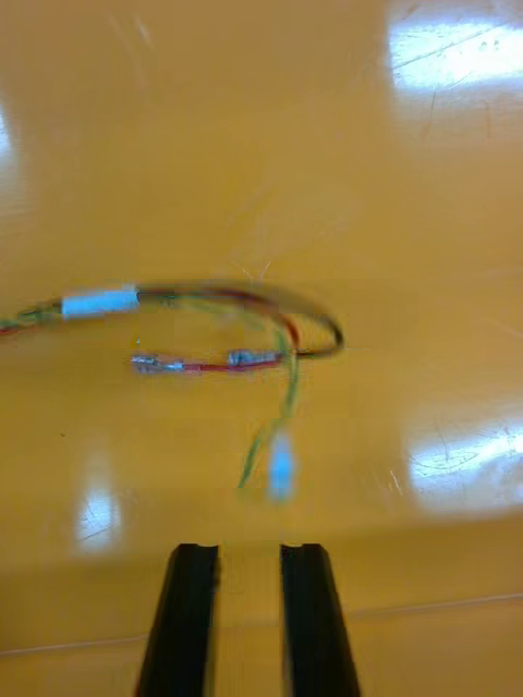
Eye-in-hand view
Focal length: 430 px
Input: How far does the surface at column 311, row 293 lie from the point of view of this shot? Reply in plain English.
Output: Close to 13.3 cm.
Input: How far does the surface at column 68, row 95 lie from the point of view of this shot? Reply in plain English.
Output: Close to 11.5 cm.
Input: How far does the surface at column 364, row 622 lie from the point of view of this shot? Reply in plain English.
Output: Close to 16.9 cm.
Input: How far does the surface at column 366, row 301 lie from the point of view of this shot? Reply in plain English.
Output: Close to 13.4 cm.
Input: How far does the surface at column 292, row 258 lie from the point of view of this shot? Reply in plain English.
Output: Close to 12.9 cm.
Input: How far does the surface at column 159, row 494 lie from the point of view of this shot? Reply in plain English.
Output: Close to 15.3 cm.
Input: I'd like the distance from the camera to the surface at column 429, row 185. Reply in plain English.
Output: Its depth is about 12.4 cm.
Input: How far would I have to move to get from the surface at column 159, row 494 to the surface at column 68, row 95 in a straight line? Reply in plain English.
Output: Around 12.8 cm, point to point.
